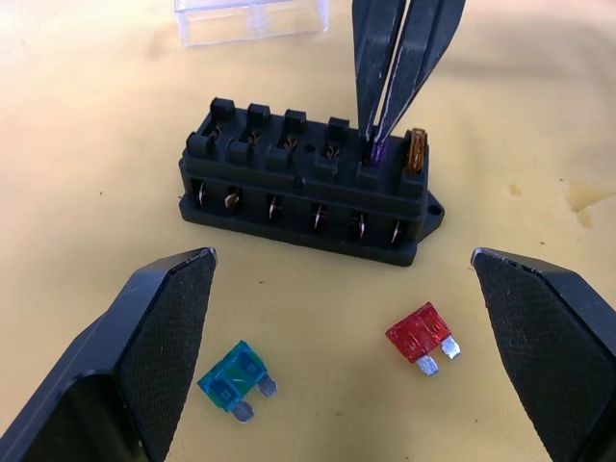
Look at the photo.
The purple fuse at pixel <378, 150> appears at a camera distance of 5 in.
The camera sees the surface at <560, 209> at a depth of 6 in.
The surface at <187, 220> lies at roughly 6 in from the camera.
